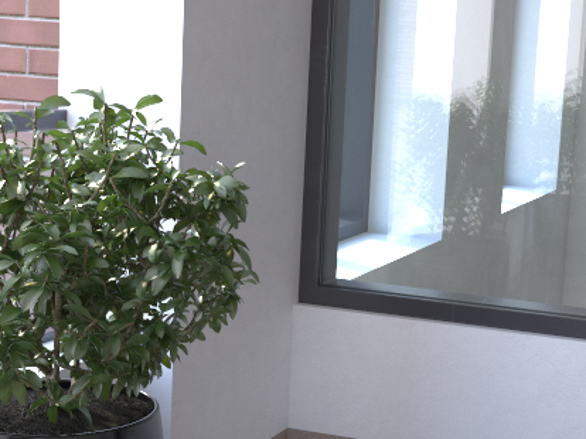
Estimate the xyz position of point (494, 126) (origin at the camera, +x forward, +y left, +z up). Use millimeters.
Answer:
(3698, -598, 276)

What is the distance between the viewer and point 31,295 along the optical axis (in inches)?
91.7

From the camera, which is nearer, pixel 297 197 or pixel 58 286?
pixel 58 286

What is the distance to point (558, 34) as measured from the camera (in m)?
3.59

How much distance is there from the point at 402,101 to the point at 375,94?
89 millimetres

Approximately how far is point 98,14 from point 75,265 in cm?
108

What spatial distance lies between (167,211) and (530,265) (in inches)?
60.2

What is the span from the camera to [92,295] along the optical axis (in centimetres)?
254

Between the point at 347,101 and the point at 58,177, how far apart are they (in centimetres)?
138

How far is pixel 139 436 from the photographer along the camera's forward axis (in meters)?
2.54

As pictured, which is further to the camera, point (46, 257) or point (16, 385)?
point (16, 385)

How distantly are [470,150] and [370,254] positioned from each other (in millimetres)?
460

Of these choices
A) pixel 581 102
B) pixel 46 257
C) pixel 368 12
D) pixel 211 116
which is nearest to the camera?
pixel 46 257

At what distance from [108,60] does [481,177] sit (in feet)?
3.80

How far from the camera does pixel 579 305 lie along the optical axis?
3.65 meters

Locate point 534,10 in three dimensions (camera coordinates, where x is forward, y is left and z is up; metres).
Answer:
(3.61, -0.70, 0.61)

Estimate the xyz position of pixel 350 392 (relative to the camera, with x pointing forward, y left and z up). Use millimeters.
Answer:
(3914, -179, -541)

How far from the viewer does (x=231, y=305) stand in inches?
102

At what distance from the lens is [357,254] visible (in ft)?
12.9

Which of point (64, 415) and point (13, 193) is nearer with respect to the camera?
point (13, 193)

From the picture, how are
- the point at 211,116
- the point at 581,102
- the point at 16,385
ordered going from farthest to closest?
the point at 581,102
the point at 211,116
the point at 16,385

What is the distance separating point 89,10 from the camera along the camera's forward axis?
10.7 ft

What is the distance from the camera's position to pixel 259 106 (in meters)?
3.61
